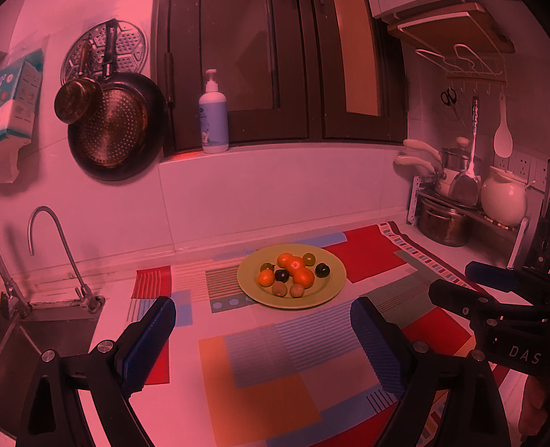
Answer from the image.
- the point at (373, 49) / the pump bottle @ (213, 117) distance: 57 cm
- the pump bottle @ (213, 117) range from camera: 43 cm
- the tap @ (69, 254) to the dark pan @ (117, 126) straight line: 27 cm
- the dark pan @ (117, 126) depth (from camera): 32 cm
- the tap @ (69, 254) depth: 32 cm
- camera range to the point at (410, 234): 63 cm
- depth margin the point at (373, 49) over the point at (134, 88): 23 cm
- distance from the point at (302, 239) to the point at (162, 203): 34 cm
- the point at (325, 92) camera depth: 54 cm
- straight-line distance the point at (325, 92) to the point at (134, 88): 46 cm
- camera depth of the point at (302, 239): 58 cm
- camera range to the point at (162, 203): 45 cm
